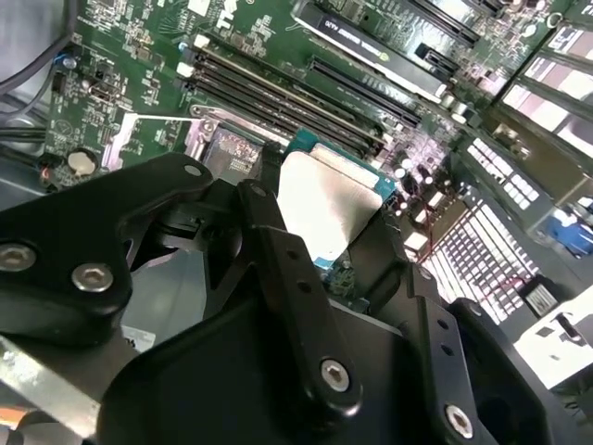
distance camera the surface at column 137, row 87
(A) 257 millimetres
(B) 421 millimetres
A
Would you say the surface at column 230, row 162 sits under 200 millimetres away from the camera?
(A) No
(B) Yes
A
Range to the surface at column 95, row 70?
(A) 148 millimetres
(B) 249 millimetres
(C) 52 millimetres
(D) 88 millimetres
B
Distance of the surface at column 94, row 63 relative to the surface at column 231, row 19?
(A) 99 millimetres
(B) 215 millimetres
A
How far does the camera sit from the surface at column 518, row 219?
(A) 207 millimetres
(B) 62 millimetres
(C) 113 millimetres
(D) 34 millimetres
A
